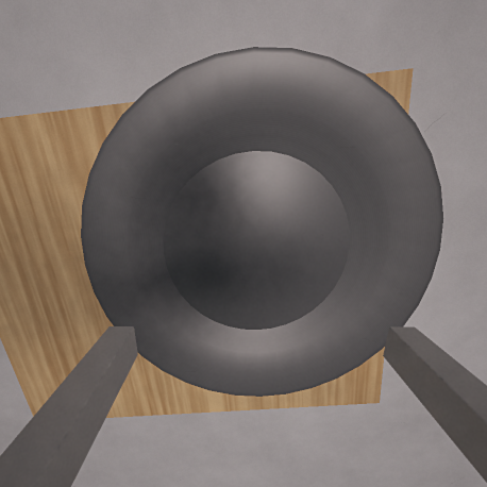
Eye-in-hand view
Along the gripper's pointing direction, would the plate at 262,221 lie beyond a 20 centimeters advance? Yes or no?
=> no
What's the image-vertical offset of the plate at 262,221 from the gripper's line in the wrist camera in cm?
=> 2.1 centimeters up
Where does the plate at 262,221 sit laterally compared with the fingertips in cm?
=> 1.3 centimeters right
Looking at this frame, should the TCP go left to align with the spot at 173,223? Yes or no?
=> yes
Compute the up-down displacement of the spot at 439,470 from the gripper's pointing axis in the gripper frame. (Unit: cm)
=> 25.3 centimeters down
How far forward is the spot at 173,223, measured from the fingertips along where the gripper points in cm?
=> 10.9 centimeters
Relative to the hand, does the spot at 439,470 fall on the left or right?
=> right
